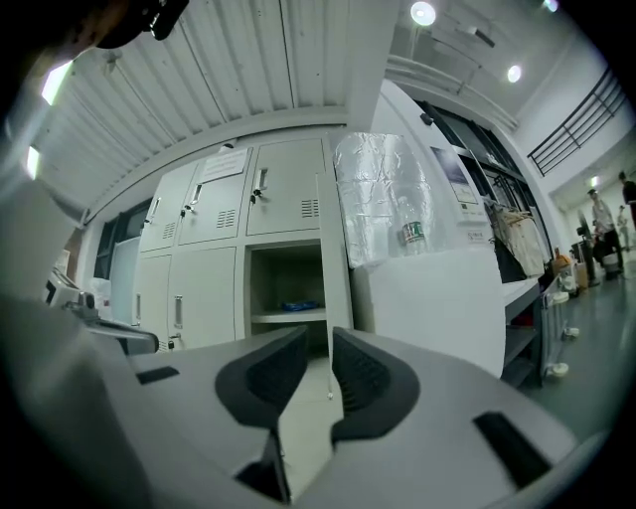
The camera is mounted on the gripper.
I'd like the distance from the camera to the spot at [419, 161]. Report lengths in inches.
42.1 inches
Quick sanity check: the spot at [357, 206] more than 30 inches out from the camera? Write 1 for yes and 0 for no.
0
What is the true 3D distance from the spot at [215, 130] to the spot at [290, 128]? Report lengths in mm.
803 millimetres
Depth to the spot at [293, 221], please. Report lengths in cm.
43.9 centimetres
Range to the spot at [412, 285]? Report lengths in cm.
33.2 centimetres
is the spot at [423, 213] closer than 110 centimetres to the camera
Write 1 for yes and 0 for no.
1
